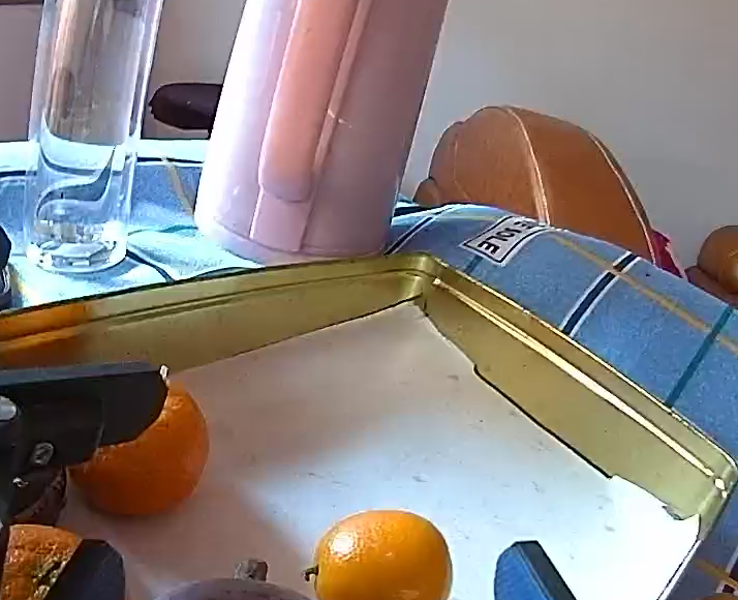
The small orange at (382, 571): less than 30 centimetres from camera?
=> yep
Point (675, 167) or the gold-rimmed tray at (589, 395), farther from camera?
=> point (675, 167)
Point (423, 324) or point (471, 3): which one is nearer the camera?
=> point (423, 324)
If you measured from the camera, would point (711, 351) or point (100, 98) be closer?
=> point (100, 98)
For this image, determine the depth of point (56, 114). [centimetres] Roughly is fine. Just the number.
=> 30
